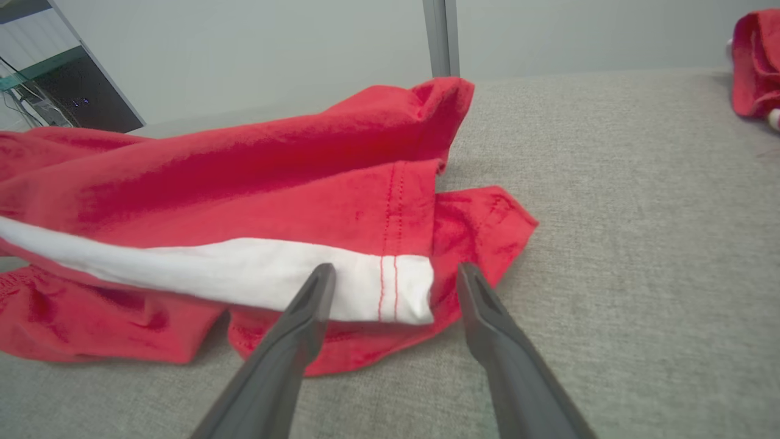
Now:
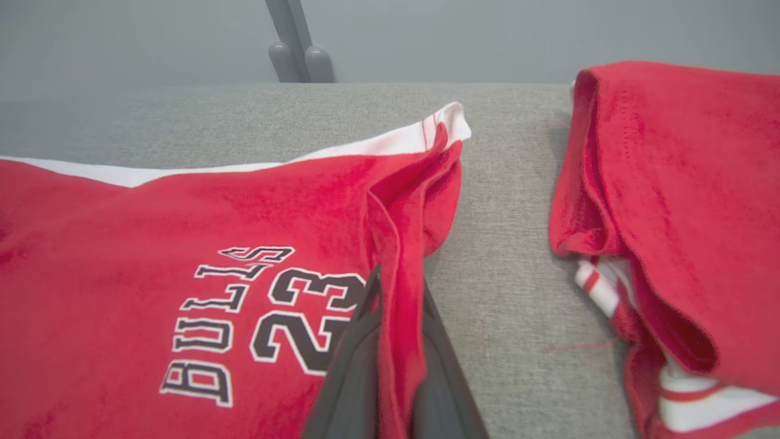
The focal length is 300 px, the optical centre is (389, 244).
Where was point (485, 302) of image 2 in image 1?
[699, 137]
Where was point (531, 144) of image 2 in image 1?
[702, 79]
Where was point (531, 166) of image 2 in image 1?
[707, 86]
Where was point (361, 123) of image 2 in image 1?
[555, 78]
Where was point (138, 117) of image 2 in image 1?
hidden
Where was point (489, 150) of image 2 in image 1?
[668, 82]
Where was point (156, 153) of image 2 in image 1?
hidden
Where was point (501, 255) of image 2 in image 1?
[702, 120]
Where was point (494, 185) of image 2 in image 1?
[680, 94]
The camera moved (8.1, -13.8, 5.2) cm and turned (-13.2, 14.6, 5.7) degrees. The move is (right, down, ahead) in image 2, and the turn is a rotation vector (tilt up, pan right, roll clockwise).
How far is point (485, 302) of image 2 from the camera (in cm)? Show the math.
Match in image 1: (699, 137)
Lens distortion: too large to triangulate
Depth by eye ≈ 12.5 cm
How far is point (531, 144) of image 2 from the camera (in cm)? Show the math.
Match in image 1: (702, 79)
Lens distortion: too large to triangulate
Depth by eye ≈ 17.5 cm
